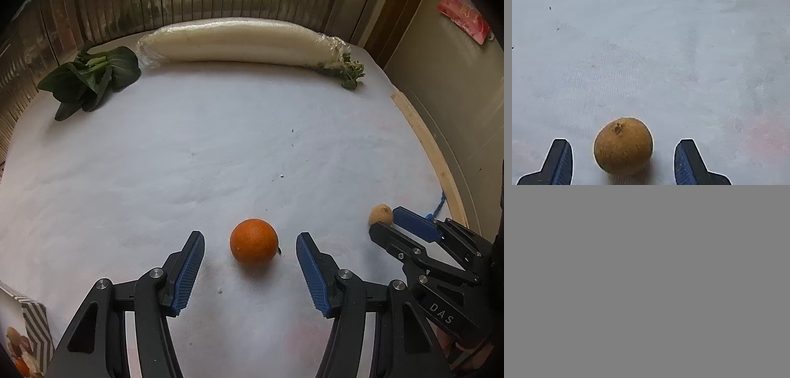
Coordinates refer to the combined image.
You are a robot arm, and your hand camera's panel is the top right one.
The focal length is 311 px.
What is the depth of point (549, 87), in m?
0.166
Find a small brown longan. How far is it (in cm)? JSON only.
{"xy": [623, 145], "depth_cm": 11.9}
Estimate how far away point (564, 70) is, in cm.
17.0
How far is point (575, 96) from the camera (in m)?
0.160
